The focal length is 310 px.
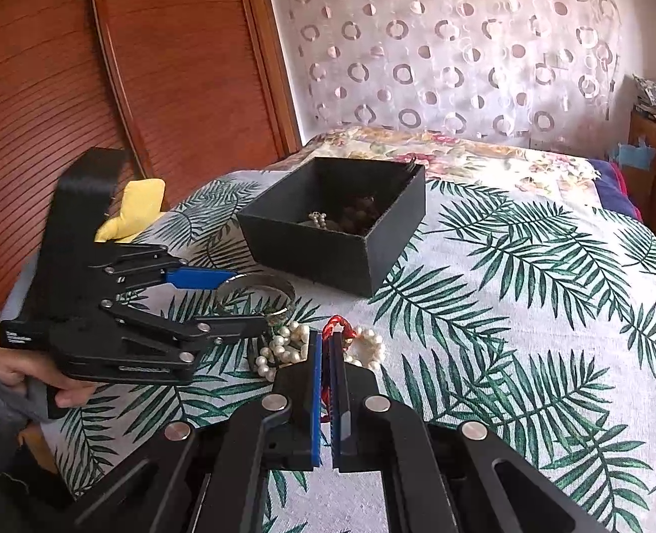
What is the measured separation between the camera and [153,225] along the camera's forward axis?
425mm

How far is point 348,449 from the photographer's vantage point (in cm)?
6.8

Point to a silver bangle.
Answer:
(256, 281)

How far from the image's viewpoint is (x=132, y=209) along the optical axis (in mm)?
603

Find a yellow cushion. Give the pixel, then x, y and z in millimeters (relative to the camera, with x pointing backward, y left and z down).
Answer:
(133, 208), at (-606, 449, -134)

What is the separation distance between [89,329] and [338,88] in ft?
7.51

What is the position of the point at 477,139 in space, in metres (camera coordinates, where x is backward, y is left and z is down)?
(-1.768, -1.000, -0.847)

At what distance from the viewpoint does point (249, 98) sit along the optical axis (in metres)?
1.17

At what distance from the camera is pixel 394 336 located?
0.658 ft

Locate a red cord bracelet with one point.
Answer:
[339, 326]

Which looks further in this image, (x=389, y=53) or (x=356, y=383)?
(x=389, y=53)

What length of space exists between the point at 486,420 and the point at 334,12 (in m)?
2.33

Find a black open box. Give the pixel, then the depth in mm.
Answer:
(334, 233), 206 mm

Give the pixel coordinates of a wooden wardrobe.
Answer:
(76,78)

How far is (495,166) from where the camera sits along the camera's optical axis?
101.0 centimetres

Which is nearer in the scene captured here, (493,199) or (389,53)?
(493,199)

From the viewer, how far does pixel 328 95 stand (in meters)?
2.05

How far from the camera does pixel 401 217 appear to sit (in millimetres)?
240

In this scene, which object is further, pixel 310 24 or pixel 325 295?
pixel 310 24

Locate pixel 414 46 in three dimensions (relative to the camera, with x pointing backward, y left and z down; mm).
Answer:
(-1552, -558, -1398)

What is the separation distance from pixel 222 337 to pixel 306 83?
2353 millimetres

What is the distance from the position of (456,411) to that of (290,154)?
1.43 meters
